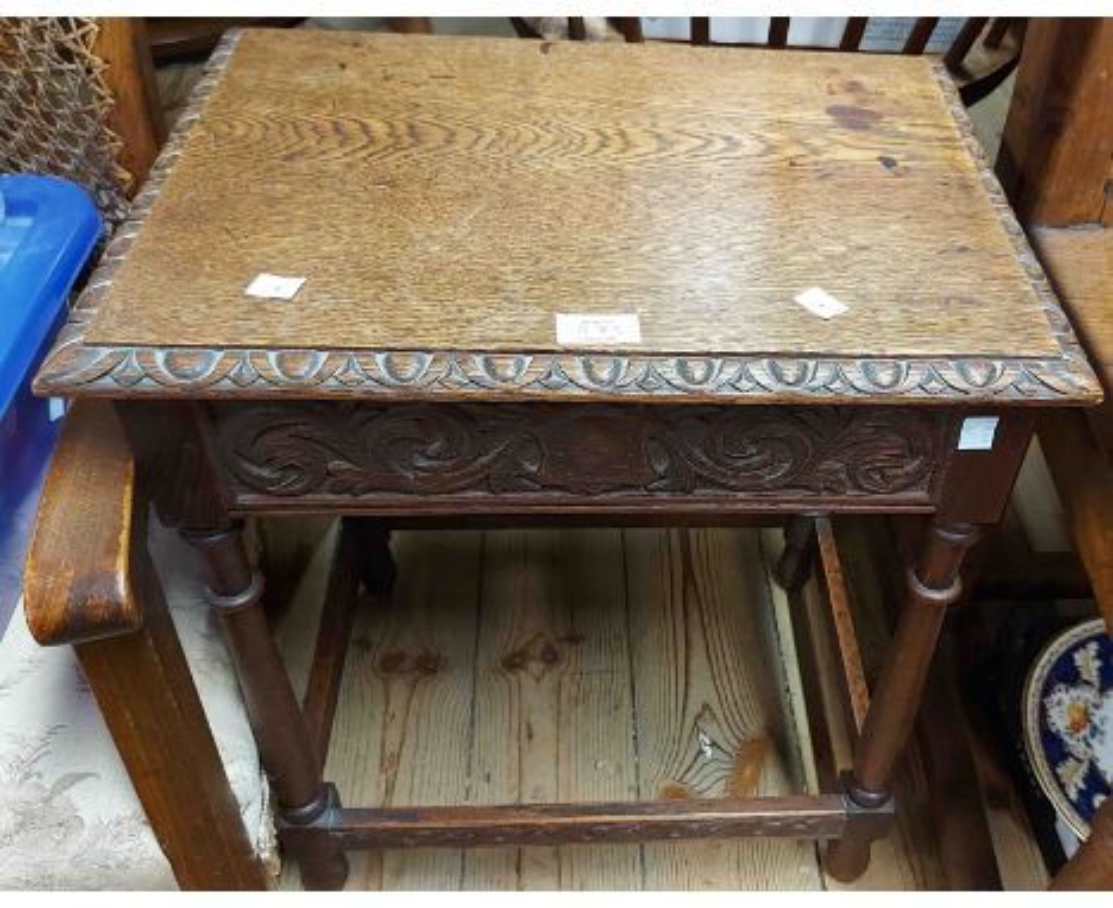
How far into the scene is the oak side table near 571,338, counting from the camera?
About 0.857m.
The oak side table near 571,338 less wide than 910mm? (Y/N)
Y.
